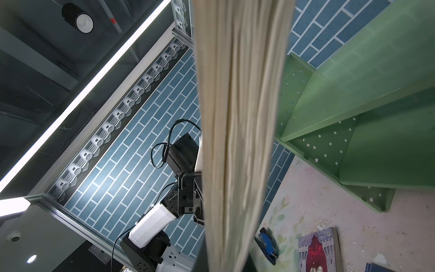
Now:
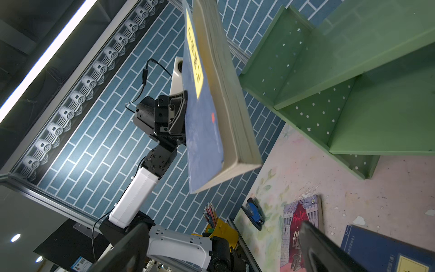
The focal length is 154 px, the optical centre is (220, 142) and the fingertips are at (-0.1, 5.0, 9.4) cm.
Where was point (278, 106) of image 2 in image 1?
[285, 138]
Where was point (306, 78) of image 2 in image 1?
[311, 113]
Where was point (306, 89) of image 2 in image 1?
[313, 123]
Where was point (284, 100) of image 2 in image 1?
[290, 133]
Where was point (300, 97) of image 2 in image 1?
[306, 130]
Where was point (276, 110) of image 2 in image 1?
[283, 142]
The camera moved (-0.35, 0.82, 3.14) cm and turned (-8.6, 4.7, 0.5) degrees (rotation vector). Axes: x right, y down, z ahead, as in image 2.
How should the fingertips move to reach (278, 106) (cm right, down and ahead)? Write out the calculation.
Same point in image 1: (285, 138)
Lens distortion: small
Corrected for the turn = (285, 138) rotated by (8.6, -4.7, -0.5) degrees = (271, 115)
Parallax in y = 115 − 106 = 9 px, too small to triangulate
Estimated depth ≈ 28.3 cm
Right of the camera ≈ 10.6 cm
Down from the camera ≈ -6.2 cm
From the fingertips = (right, down, depth) − fingertips = (10.6, -6.2, 28.3) − (-0.1, 5.0, 9.4) = (10.7, -11.2, 18.9) cm
Would closing now pinch that exact spot? no
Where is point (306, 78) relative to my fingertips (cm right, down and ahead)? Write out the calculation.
Same point in image 1: (311, 113)
Lens distortion: small, but non-square pixels can throw off triangulation
Estimated depth ≈ 23.6 cm
Right of the camera ≈ 13.2 cm
Down from the camera ≈ -9.1 cm
From the fingertips = (right, down, depth) − fingertips = (13.2, -9.1, 23.6) − (-0.1, 5.0, 9.4) = (13.3, -14.1, 14.2) cm
Would closing now pinch that exact spot? no
